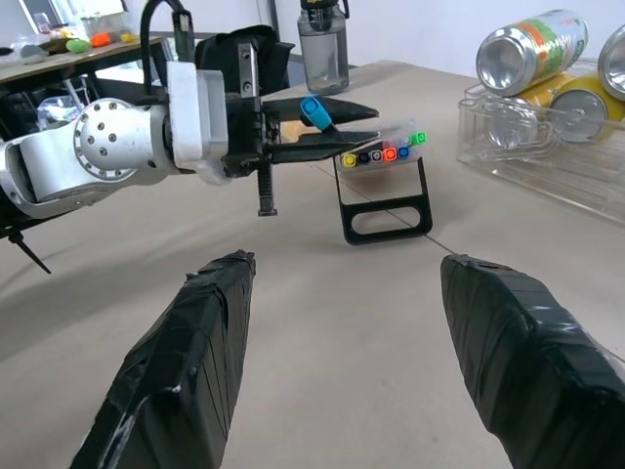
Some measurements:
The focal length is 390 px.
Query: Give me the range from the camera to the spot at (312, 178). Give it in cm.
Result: 45.4 cm
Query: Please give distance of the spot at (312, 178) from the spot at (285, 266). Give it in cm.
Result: 15.3 cm
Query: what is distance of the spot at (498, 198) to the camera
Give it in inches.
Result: 14.6 in
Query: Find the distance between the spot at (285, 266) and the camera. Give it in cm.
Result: 33.5 cm
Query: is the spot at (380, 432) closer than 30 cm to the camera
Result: Yep
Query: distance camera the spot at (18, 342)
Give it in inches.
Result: 12.1 in
